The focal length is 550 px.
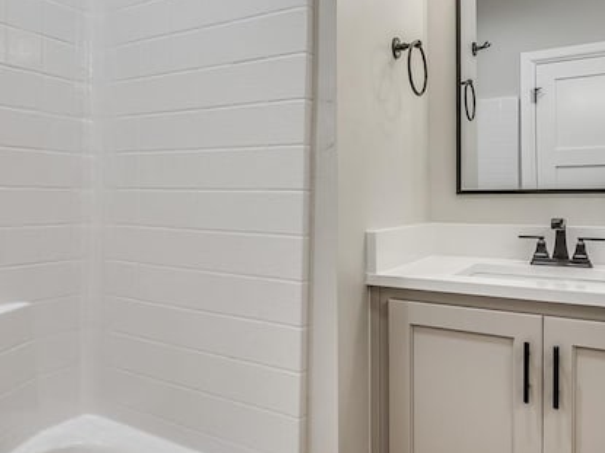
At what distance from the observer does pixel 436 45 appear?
198 cm

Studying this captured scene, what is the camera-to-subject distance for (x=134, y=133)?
159cm

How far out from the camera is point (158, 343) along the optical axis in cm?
159

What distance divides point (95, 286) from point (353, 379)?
0.84m

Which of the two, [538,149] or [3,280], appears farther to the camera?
[538,149]

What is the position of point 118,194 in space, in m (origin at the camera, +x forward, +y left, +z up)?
(1.63, 0.56, 0.10)

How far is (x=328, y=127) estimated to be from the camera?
1.34m

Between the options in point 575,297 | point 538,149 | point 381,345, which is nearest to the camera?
point 575,297

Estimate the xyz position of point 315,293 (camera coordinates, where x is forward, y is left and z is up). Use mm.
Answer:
(1382, -30, -164)

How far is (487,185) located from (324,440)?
1032mm

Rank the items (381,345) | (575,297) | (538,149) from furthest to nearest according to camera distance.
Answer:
(538,149) → (381,345) → (575,297)

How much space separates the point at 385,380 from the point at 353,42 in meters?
0.92

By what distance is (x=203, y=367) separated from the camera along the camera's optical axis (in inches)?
59.3

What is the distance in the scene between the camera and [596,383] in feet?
4.39

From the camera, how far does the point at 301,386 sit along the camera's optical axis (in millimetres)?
1373

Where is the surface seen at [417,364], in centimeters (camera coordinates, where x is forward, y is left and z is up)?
(153, -30, -37)

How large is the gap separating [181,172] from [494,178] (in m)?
1.07

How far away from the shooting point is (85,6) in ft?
5.34

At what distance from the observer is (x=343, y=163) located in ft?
4.51

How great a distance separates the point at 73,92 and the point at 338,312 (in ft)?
3.38

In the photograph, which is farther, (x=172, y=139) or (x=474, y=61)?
(x=474, y=61)

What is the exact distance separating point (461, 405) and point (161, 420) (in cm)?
83

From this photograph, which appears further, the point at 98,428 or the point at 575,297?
the point at 98,428
